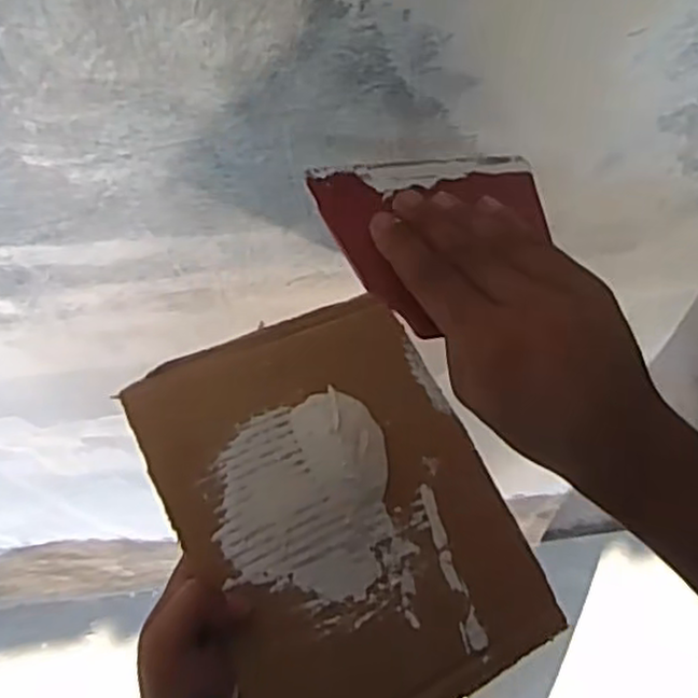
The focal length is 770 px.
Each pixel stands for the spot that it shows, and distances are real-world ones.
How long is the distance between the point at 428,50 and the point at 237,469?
0.823ft

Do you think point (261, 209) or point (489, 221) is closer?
point (489, 221)

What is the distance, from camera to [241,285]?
0.53 meters

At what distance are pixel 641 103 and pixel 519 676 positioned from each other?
1.25m

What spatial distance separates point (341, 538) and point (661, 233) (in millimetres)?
298

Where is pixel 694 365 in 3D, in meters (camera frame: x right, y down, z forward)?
(0.697, 0.032, 1.547)

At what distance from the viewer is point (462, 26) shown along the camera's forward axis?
34.5cm

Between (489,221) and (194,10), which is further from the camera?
(489,221)

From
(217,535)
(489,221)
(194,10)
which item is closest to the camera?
(194,10)

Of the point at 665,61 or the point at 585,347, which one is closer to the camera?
the point at 585,347

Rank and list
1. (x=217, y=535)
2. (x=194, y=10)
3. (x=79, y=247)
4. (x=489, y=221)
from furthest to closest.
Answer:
(x=79, y=247), (x=217, y=535), (x=489, y=221), (x=194, y=10)

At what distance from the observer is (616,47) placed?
1.199ft

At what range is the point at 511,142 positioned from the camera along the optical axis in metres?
0.42

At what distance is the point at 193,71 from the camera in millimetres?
356

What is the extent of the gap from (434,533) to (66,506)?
0.65 metres

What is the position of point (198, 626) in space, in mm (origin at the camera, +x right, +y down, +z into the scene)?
(-75, 138, 392)

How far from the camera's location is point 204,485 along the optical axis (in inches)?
17.21

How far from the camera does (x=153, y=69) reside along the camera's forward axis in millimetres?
352

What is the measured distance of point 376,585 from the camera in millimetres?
441

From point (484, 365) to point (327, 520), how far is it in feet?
0.54

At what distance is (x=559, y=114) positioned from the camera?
402 mm

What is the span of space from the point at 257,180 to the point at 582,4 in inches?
7.61

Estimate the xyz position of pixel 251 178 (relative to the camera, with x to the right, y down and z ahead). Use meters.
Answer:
(-0.055, -0.097, 0.429)
